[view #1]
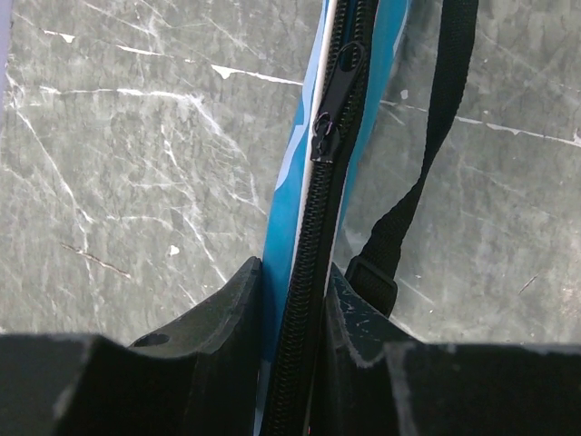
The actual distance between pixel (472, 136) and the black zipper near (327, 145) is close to 22.1 cm.
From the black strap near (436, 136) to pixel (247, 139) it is 16.2 cm.
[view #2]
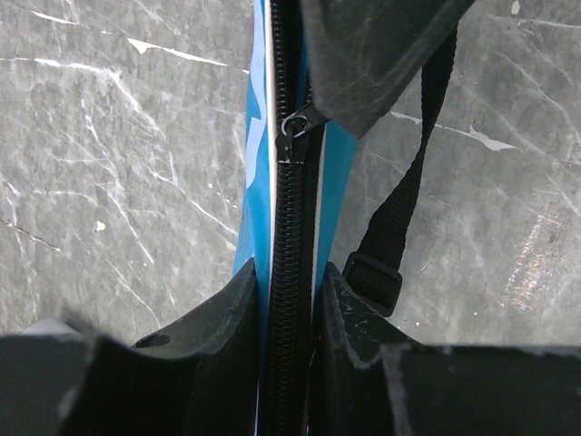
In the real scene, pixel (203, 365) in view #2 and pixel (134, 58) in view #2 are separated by 35.7 cm, point to point.
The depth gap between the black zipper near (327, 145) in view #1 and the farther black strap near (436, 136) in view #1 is 18.5 cm.
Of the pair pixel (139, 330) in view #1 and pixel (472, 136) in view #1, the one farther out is pixel (139, 330) in view #1.
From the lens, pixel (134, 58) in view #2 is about 35.4 cm away.
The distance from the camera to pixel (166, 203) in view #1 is 39.5 cm.
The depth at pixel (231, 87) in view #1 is 35.6 cm.
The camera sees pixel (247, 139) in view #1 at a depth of 35.4 cm.
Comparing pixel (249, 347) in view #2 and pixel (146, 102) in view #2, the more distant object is pixel (146, 102) in view #2.
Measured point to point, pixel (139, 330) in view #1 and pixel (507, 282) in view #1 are 36.0 cm apart.
